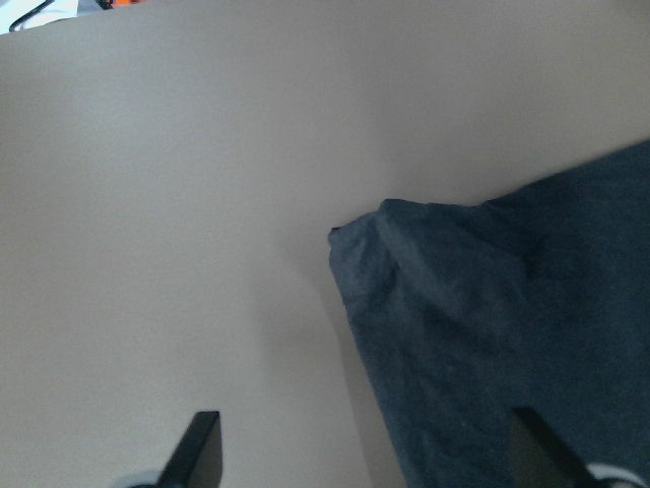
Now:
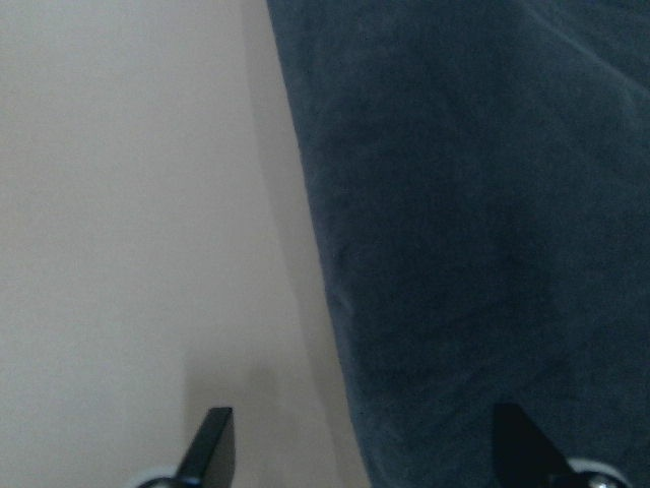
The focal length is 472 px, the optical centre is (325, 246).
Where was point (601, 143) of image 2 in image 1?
out of view
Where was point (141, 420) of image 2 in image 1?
out of view
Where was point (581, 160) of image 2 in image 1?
out of view
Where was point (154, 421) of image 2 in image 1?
out of view
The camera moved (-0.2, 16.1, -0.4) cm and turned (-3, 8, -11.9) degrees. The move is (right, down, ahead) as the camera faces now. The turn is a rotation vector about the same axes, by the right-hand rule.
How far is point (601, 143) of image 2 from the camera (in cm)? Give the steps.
Match in image 1: out of view, so can't triangulate
Estimated depth ≈ 21.2 cm
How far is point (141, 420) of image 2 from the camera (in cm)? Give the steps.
Match in image 1: out of view, so can't triangulate
Estimated depth ≈ 17.3 cm
